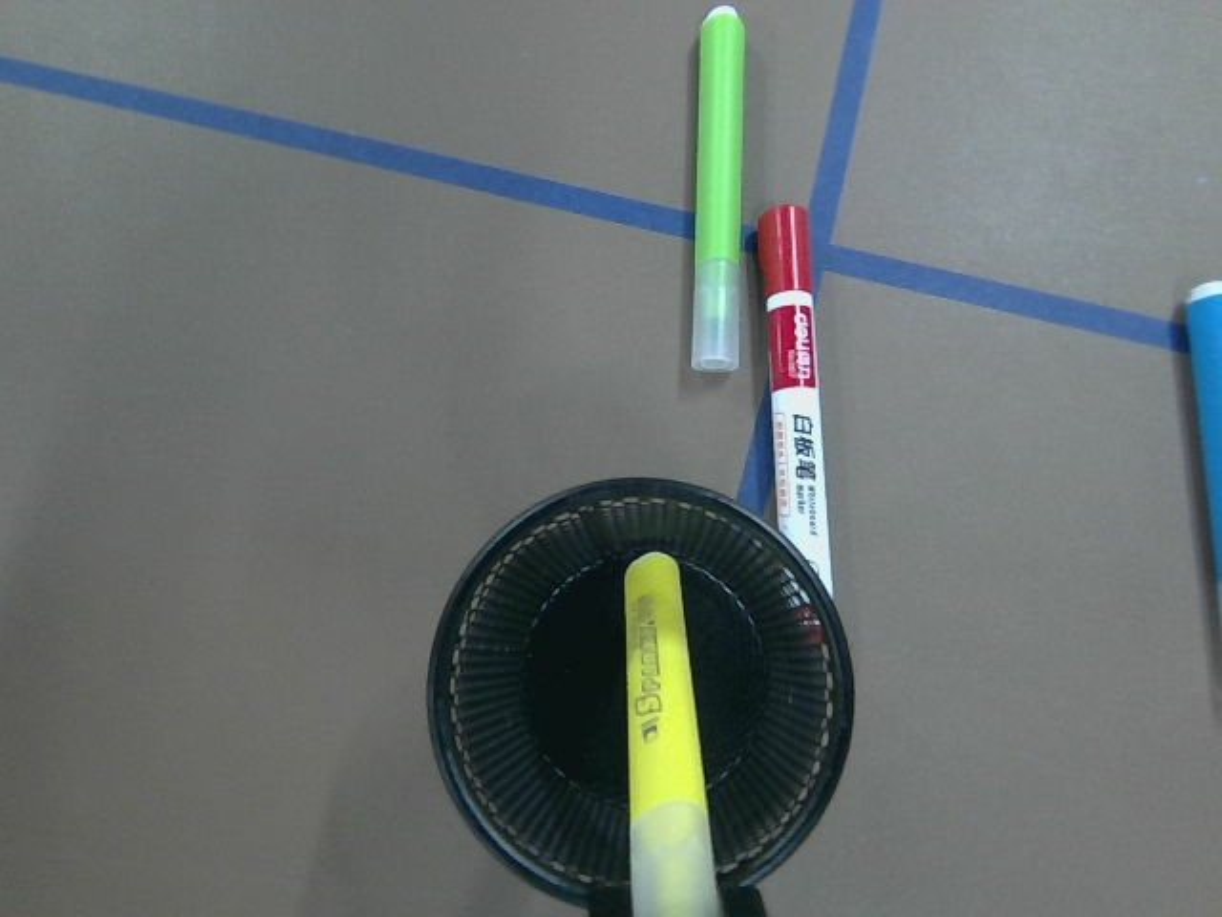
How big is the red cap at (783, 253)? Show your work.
Real size ≈ 2.9 cm
Opposite edges: (781, 205), (786, 289)
Size in the image = √((786 - 781)² + (289 - 205)²) = 84 px
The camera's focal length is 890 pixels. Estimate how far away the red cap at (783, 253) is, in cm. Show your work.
Depth = focal length · real size / size in the image = 890 · 2.9 / 84 = 30.7 cm
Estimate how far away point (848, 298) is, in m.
0.304
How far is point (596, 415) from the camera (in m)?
0.299
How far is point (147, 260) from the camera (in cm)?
31.8
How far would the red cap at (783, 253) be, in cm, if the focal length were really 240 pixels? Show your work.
Depth = focal length · real size / size in the image = 240 · 2.9 / 84 = 8.3 cm
